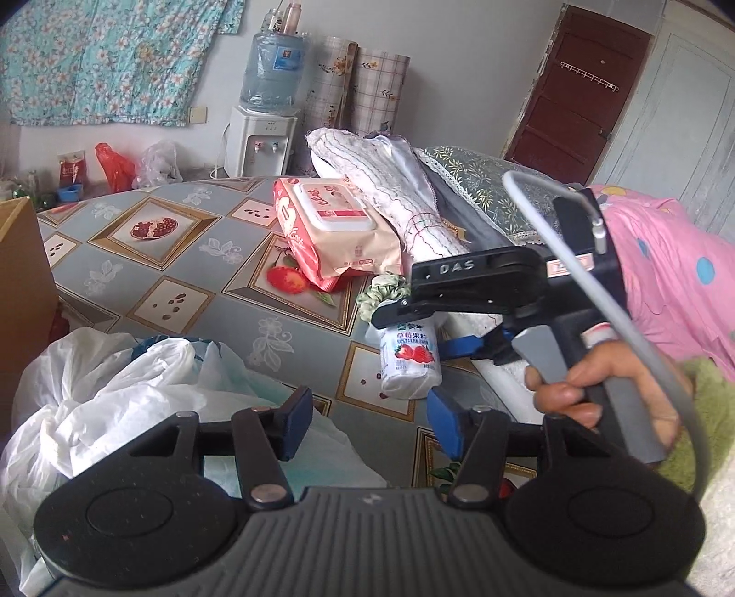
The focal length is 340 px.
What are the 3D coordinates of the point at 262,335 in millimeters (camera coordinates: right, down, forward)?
(-98, 18, 295)

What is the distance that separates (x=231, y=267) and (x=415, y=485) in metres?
0.281

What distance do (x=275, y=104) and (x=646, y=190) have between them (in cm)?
239.1

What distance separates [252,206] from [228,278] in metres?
0.167

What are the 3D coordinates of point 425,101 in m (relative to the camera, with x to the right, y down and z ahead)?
(0.337, -1.347, 1.862)

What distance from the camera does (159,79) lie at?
1.075 meters

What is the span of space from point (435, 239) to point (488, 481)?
339mm

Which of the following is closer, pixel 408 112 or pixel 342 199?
pixel 342 199

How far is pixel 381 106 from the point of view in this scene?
1.583 meters

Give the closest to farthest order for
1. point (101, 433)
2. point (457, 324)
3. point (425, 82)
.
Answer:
point (101, 433) → point (457, 324) → point (425, 82)

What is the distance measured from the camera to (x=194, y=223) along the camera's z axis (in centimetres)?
38.9

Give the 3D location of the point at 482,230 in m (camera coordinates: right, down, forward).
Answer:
(0.154, -0.116, 0.454)

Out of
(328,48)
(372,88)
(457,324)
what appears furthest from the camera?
(372,88)

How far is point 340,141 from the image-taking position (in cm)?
51.2

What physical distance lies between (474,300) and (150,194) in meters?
0.469

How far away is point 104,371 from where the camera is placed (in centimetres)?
13.7

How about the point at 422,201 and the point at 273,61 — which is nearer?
the point at 422,201

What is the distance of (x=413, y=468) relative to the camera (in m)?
0.239

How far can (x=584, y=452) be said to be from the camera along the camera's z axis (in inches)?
2.90

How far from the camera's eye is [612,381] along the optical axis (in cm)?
16.2

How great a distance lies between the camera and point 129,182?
1210 millimetres

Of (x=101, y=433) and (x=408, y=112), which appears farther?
(x=408, y=112)

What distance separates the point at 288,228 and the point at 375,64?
5.153 ft
